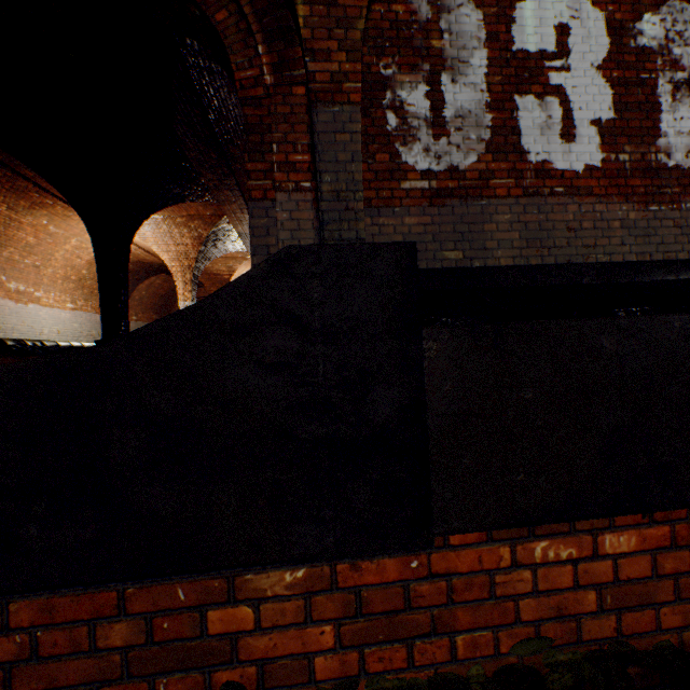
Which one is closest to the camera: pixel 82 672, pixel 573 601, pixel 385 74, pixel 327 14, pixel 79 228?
pixel 82 672

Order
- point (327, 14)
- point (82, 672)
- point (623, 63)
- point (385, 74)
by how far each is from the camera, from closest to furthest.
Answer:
point (82, 672) < point (327, 14) < point (385, 74) < point (623, 63)

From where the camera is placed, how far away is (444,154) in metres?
3.58

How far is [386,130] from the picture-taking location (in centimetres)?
352

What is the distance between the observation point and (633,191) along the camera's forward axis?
3.77 metres

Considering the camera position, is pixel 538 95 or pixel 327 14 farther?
pixel 538 95

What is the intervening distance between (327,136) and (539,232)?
2.40 metres

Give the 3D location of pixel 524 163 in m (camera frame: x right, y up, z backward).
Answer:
(1.90, 1.93, -3.66)

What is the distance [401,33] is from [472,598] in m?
4.72

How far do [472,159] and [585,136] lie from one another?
51.9 inches

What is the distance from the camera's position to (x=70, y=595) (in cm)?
109

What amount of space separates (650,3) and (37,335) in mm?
16634

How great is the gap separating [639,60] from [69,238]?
1543 cm

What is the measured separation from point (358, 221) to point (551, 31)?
10.1 feet

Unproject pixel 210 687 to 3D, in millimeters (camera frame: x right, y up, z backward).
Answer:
(-436, -1112, -1121)

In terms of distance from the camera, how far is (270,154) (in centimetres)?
346

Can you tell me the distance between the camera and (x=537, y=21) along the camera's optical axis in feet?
12.1

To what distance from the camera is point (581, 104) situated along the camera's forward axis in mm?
3734

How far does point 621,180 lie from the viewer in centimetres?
376

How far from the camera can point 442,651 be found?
3.92ft

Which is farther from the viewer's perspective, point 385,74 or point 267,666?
point 385,74

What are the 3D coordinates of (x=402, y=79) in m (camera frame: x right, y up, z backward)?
(0.59, 2.73, -3.55)

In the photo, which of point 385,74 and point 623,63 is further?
point 623,63
